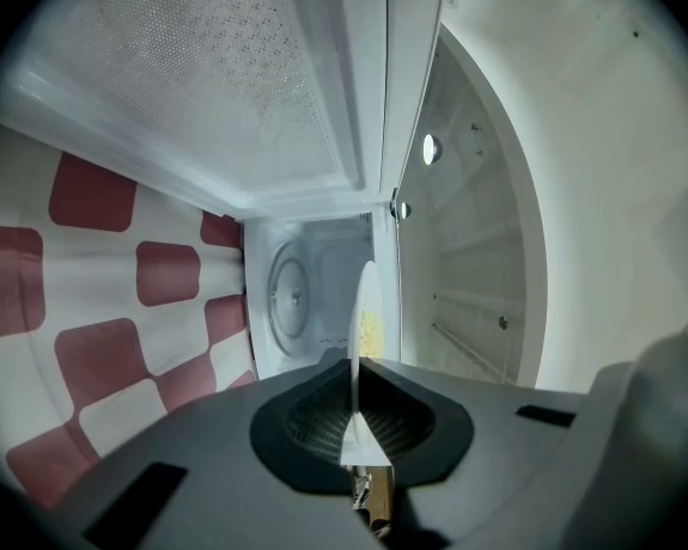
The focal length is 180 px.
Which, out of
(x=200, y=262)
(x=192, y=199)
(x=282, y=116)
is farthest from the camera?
(x=200, y=262)

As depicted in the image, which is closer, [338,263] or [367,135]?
[367,135]

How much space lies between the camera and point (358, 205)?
0.227 metres

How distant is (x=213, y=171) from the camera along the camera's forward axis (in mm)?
136

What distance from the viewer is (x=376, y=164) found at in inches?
5.60

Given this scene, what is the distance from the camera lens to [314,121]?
0.099 meters

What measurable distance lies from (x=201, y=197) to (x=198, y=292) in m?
0.118

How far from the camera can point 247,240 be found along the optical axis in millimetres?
269

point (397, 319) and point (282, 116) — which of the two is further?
point (397, 319)

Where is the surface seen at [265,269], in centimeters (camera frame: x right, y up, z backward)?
(-13.2, 0.8, -29.0)

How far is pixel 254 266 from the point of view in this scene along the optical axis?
0.902ft

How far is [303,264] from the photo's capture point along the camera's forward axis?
17.53 inches

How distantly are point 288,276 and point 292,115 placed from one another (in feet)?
0.989

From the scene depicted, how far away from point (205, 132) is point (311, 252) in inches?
16.58

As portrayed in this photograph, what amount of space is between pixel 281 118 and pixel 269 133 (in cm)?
1.8

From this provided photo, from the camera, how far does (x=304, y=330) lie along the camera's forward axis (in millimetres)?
430

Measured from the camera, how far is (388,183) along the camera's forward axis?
174 millimetres

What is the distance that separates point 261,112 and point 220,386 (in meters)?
0.324

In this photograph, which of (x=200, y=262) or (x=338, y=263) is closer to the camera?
(x=200, y=262)

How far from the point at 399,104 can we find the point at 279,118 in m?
0.078

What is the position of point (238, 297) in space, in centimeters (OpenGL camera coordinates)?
(-17.6, -3.8, -27.9)

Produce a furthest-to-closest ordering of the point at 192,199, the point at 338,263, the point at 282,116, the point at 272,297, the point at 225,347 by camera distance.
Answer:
the point at 338,263
the point at 272,297
the point at 225,347
the point at 192,199
the point at 282,116

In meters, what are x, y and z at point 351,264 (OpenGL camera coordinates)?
(0.020, 0.029, -0.508)
